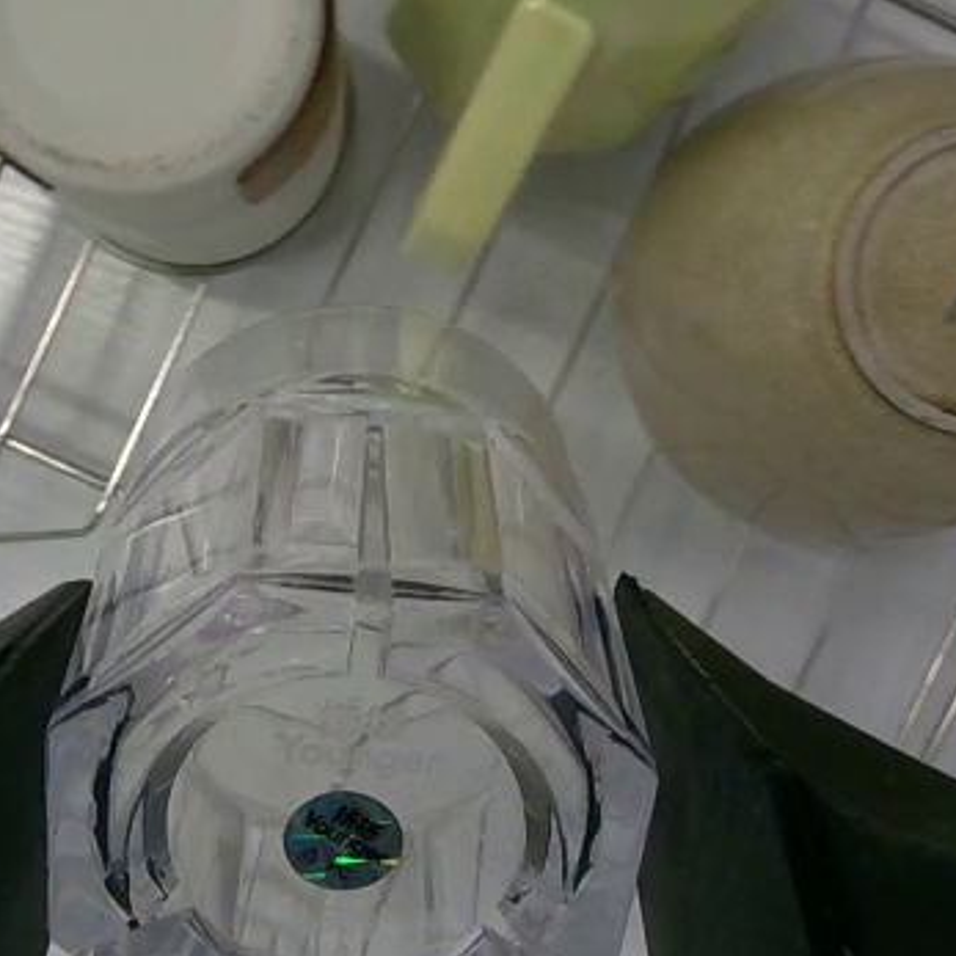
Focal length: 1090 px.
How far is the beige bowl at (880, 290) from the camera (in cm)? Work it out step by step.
Real size ≈ 9.5 cm
Edge pixels: (839, 64), (932, 528)
Size in pixels = √((932 − 839)² + (528 − 64)²) = 473 px
Distance from the camera = focal length × real size / size in pixels = 1090 × 9.5 / 473 = 21.9 cm
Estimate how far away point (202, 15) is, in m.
0.177
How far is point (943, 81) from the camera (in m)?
0.204
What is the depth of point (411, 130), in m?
0.285
